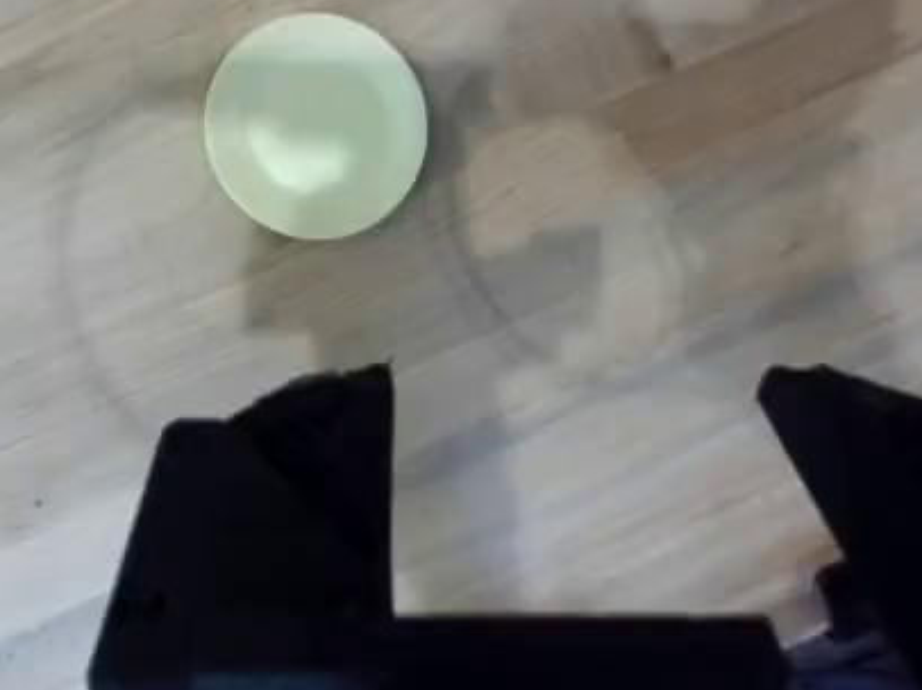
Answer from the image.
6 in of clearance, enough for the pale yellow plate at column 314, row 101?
yes
